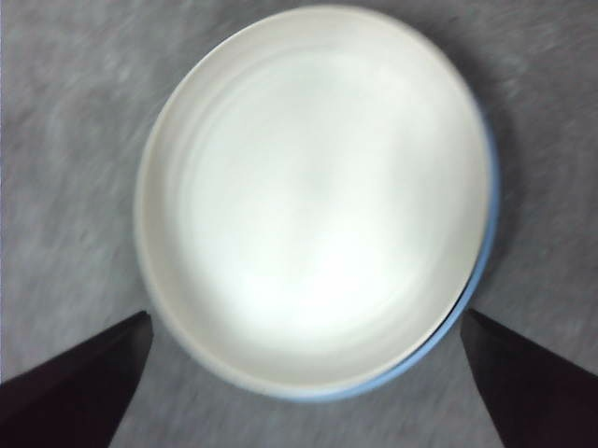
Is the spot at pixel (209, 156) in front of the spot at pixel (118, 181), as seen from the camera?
yes

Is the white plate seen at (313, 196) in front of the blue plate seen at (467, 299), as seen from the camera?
no

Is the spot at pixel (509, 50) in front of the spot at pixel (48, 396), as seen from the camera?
no

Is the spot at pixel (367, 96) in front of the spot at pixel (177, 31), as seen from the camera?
yes

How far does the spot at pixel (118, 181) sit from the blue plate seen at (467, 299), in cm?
27 centimeters

